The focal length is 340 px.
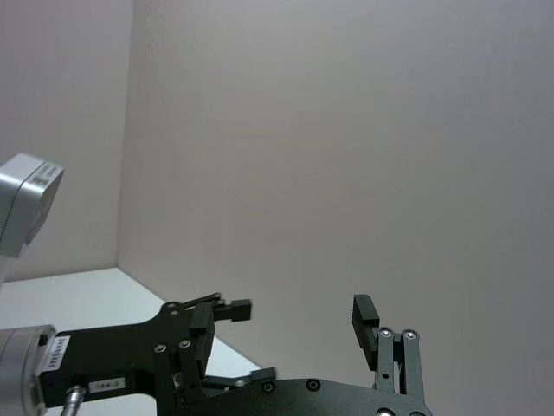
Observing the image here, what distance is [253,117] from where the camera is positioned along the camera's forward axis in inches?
20.51

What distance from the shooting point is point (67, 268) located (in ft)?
2.507

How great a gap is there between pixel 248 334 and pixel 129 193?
0.463 metres

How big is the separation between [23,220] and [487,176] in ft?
1.161

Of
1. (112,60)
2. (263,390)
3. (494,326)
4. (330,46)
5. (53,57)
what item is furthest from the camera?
(112,60)

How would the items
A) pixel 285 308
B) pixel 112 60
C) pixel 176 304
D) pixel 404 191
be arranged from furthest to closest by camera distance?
pixel 112 60
pixel 285 308
pixel 404 191
pixel 176 304

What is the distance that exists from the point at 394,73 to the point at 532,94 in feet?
0.432

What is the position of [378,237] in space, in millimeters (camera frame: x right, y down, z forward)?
(118, 34, 390)

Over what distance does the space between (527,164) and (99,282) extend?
2.518ft

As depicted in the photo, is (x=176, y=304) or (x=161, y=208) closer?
(x=176, y=304)

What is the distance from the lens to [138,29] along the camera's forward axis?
74.3cm

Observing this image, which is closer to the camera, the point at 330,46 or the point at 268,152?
the point at 330,46

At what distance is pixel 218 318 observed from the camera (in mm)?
294

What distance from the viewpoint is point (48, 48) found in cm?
65.1

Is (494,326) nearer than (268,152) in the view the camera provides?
Yes

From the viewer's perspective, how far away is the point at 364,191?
1.312ft

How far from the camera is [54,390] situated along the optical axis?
0.212m

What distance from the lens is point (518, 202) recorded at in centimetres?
29.9

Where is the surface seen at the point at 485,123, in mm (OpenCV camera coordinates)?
(195, -79, 314)

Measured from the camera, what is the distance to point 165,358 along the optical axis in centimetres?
12.7

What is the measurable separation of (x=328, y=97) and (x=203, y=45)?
29.2cm

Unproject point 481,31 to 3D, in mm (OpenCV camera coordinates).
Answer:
(191, -164, 313)

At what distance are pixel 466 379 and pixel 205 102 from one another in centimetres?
53.9
